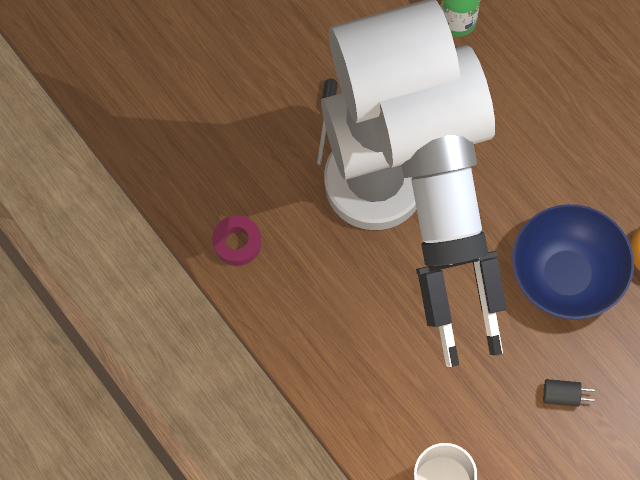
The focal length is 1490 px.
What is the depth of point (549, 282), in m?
1.96
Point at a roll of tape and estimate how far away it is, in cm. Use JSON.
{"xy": [233, 227], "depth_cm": 197.9}
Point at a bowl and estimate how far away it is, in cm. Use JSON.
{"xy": [573, 261], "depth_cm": 196.6}
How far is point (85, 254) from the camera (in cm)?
280.9
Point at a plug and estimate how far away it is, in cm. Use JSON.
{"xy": [564, 393], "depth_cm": 188.3}
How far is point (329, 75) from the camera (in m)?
2.07
